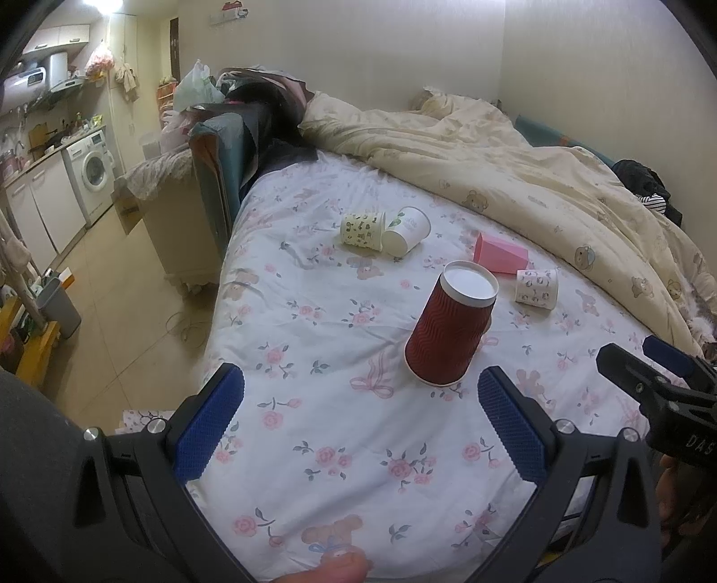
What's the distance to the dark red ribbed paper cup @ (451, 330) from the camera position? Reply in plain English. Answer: The range from the camera to the dark red ribbed paper cup @ (451, 330) is 10.1 in.
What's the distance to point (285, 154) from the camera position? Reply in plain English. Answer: The range from the camera to point (285, 154) is 33.9 in.
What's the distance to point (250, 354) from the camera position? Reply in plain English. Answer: The range from the camera to point (250, 354) is 11.7 in.
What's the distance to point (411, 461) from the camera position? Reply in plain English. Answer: The range from the camera to point (411, 461) is 8.9 in.
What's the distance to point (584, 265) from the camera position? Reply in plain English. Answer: The range from the camera to point (584, 265) is 17.0 in.
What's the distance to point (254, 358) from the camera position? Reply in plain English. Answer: The range from the camera to point (254, 358) is 11.6 in.
